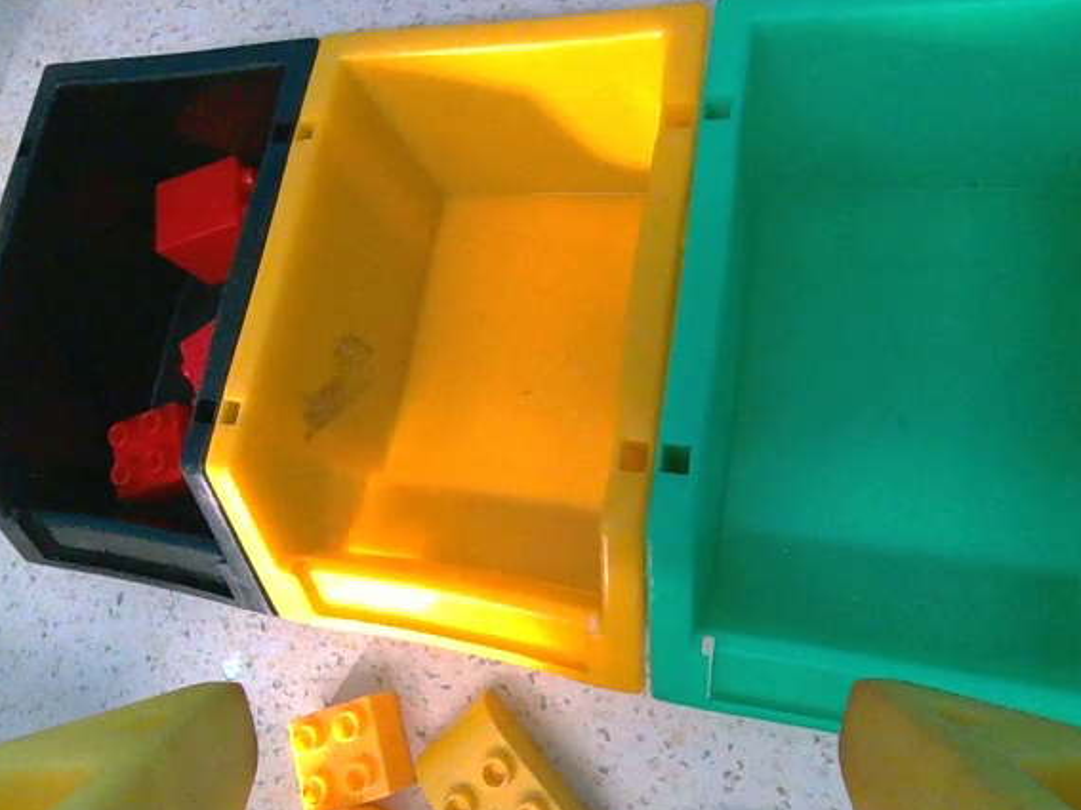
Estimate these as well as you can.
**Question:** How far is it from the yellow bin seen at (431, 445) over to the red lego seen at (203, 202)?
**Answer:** 0.136 metres.

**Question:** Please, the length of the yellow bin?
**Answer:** 0.180 metres.

